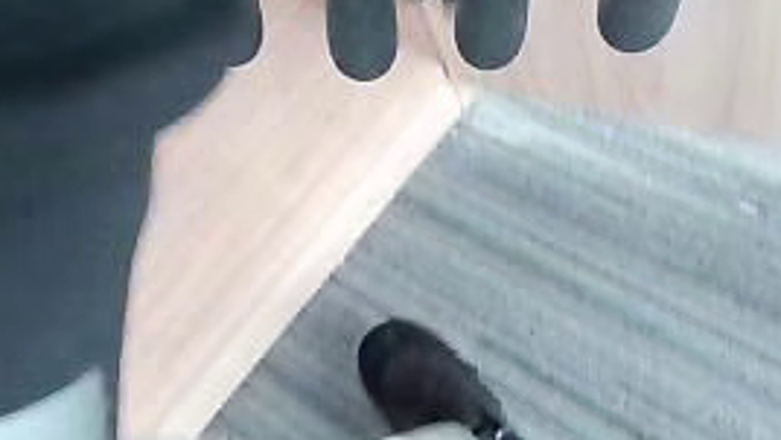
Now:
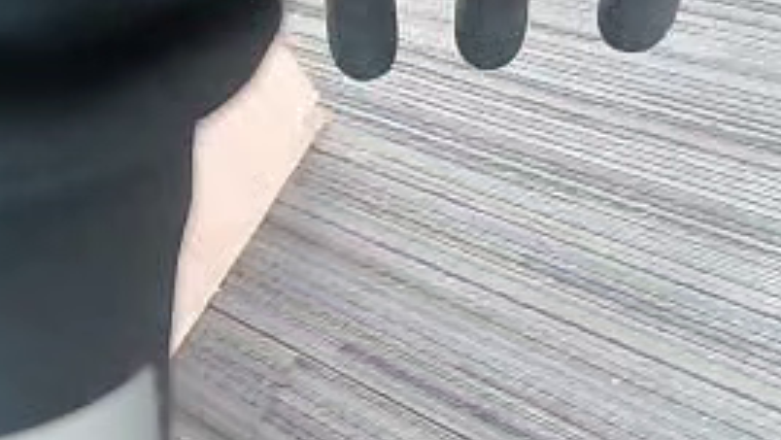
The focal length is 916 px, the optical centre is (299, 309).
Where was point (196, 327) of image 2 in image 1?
[316, 298]
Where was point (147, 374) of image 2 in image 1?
on the gripper
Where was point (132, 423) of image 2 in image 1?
on the gripper
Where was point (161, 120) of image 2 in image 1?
on the gripper
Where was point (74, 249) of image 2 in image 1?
on the gripper
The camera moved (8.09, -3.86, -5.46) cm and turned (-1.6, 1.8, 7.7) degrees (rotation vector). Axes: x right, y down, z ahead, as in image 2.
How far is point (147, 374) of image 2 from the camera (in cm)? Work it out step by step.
In image 1: it moves with the camera, so can't triangulate
Depth ≈ 7.3 cm
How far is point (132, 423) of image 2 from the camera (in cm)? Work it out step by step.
In image 1: it moves with the camera, so can't triangulate
Depth ≈ 7.3 cm
